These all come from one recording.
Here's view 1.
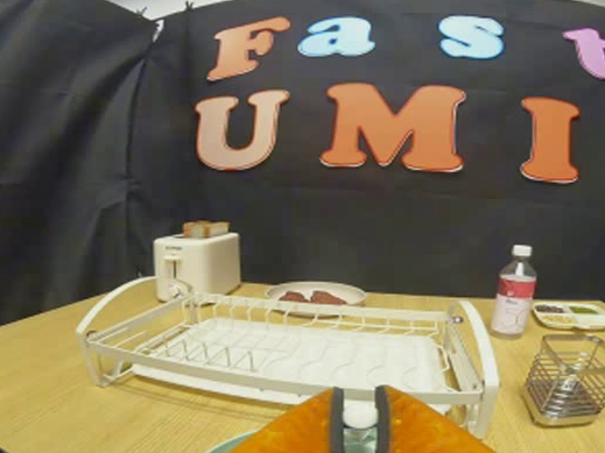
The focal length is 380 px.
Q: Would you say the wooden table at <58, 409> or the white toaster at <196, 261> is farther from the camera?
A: white toaster
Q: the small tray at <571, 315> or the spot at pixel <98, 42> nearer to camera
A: small tray at <571, 315>
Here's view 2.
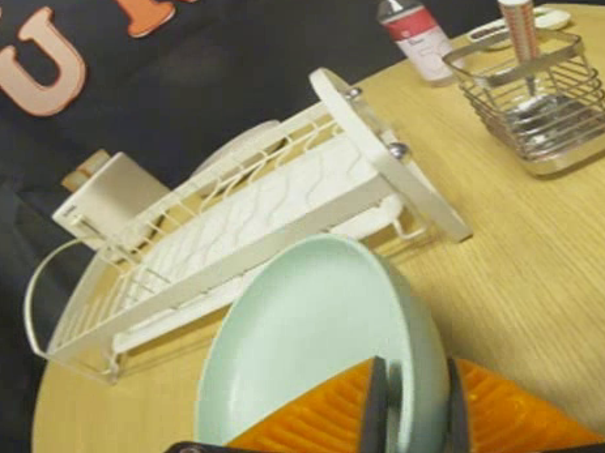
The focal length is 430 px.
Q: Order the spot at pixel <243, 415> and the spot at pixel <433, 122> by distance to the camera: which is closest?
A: spot at pixel <243, 415>
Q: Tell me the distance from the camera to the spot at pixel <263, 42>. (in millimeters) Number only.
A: 754
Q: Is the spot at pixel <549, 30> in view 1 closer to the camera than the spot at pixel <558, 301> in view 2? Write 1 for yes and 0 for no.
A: 0
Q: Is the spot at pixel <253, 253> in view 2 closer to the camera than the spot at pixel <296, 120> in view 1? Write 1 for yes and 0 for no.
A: 1
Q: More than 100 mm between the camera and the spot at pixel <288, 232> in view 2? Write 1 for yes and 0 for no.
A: 1
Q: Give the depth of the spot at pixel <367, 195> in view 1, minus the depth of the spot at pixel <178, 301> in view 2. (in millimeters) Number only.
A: 575
